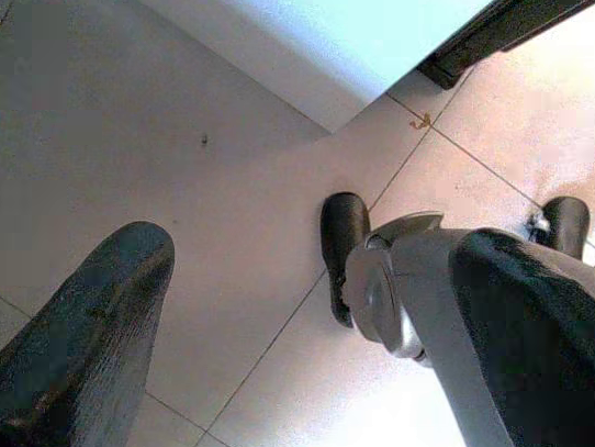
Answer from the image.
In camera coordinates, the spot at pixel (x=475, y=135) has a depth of 62.1 cm.
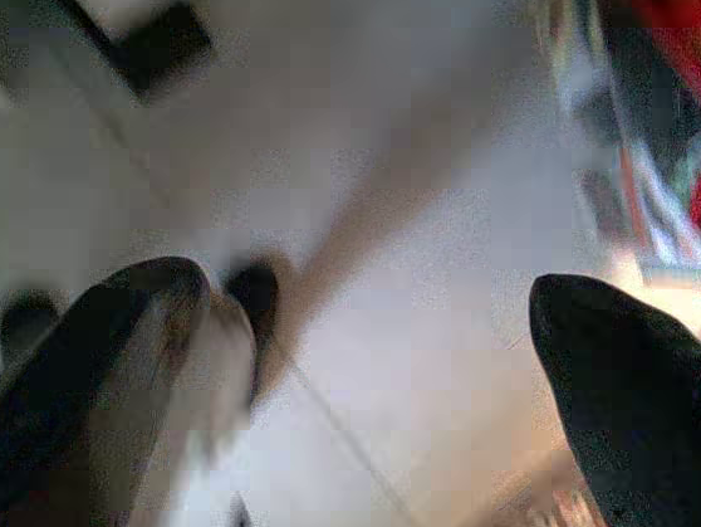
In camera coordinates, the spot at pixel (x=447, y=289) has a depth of 65.6 cm.
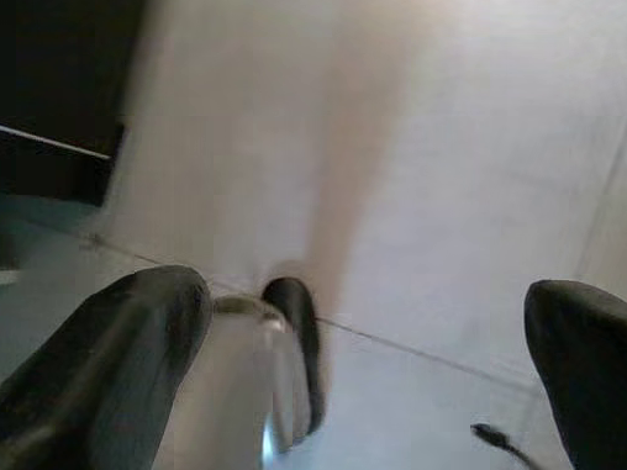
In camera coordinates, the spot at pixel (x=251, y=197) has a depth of 61.8 cm.
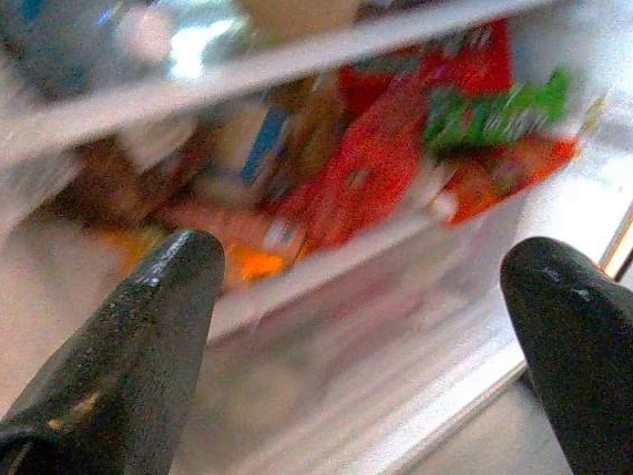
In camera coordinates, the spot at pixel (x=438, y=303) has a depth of 61.1 cm.
